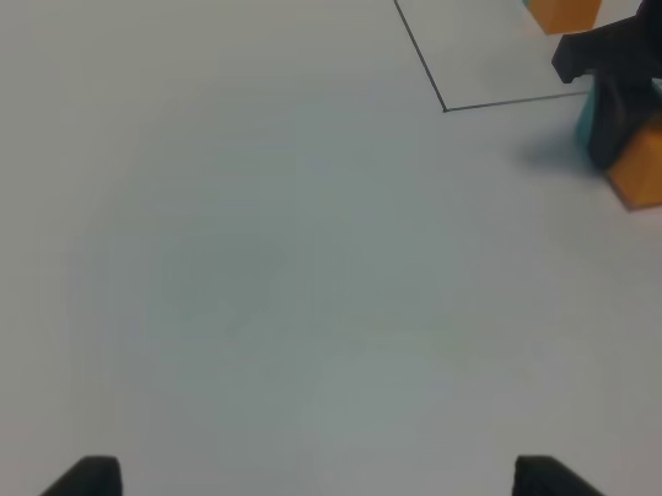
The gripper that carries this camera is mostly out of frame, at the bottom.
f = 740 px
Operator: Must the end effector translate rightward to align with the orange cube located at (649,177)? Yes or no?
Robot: Yes
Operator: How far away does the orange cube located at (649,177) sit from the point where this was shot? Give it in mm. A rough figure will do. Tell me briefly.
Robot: Approximately 460mm.
